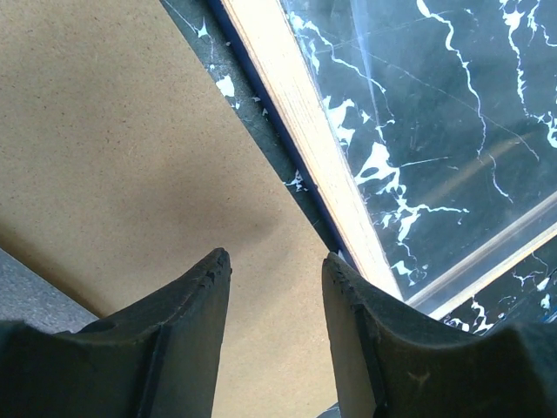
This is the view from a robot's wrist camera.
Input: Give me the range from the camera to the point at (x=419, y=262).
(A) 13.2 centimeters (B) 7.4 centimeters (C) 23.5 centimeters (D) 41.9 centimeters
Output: (C)
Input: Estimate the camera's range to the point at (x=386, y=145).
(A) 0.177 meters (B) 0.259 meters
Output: (A)
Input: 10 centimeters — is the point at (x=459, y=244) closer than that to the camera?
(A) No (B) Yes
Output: (A)
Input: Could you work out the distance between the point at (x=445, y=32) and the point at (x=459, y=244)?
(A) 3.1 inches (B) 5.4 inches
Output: (B)
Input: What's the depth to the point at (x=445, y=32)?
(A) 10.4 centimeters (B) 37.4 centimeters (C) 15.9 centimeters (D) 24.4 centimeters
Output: (C)
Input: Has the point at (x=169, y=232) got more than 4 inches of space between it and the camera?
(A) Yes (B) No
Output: (A)
